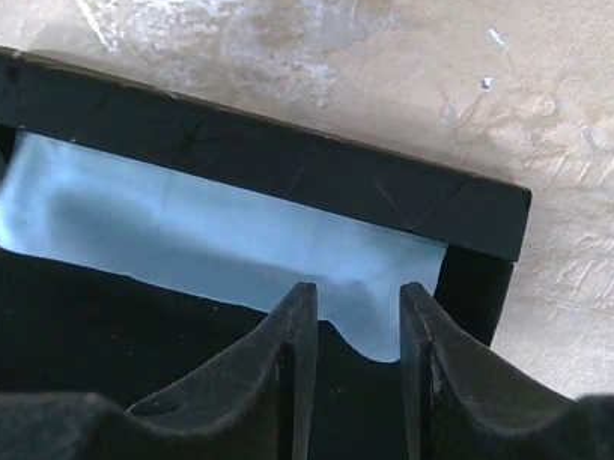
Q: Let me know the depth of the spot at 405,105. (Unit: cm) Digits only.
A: 17.2
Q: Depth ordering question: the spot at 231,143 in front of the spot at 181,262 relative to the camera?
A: Yes
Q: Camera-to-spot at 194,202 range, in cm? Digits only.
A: 18.9
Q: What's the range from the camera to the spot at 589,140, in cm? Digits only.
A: 16.3
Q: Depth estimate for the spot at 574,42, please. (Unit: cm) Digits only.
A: 15.9
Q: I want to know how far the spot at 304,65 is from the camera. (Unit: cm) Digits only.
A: 17.6
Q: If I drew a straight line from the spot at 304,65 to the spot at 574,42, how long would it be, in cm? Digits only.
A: 7.7
